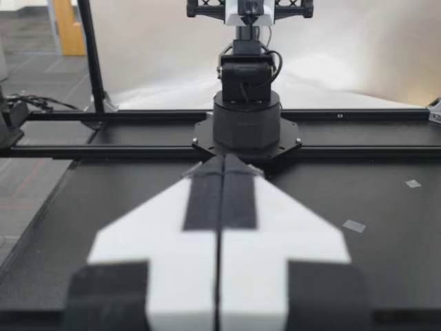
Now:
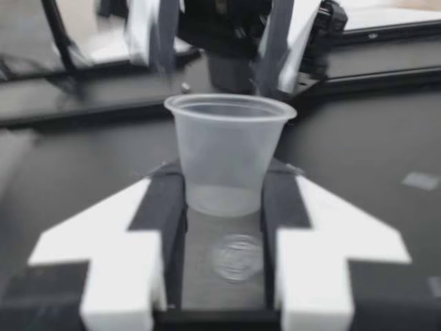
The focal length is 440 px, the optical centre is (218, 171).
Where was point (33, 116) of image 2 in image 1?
[72, 149]
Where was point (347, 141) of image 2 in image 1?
[309, 194]
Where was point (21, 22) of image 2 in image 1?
[32, 54]
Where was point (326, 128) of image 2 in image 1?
[296, 183]
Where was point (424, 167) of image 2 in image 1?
[359, 216]
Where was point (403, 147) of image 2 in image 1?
[348, 202]
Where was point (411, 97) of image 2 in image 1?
[360, 166]
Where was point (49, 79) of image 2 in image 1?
[83, 122]
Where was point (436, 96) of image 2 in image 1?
[378, 168]
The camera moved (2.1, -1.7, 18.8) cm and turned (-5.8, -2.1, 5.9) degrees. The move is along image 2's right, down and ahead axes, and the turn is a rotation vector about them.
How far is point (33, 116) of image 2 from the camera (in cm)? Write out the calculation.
Same point in image 1: (72, 149)
Lens distortion: small
Without the rotation = (72, 149) rotated by (5.8, 2.1, -5.9) degrees = (85, 119)
Shift in x = 85 − 33 = 52 px
Pixels from centre = 85 − 218 = -133 px
Depth = (focal length × move right − pixels from centre × move ahead) / shift = (440 × 2.1 − (-133) × 18.8) / 52 = (924 − (-2500.4)) / 52 = 3424.4 / 52 = 65.9 cm
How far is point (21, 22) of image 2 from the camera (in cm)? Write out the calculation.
Same point in image 1: (32, 54)
Lens distortion: small
Without the rotation = (32, 54) rotated by (5.8, 2.1, -5.9) degrees = (32, 27)
Shift in x = 32 − 21 = 11 px
Pixels from centre = 32 − 218 = -186 px
Depth = (focal length × move right − pixels from centre × move ahead) / shift = (440 × 2.1 − (-186) × 18.8) / 11 = (924 − (-3496.8)) / 11 = 4420.8 / 11 = 401.9 cm
